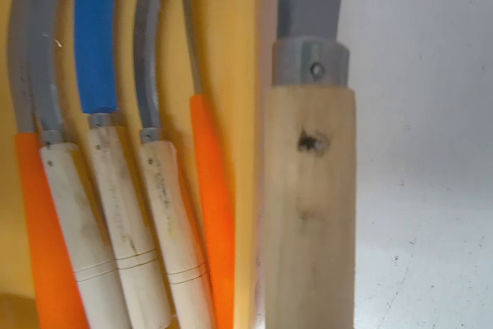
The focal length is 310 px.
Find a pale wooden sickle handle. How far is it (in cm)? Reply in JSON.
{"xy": [139, 269], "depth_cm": 18.1}
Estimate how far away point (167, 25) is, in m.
0.185
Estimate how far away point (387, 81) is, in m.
0.181
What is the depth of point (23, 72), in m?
0.198
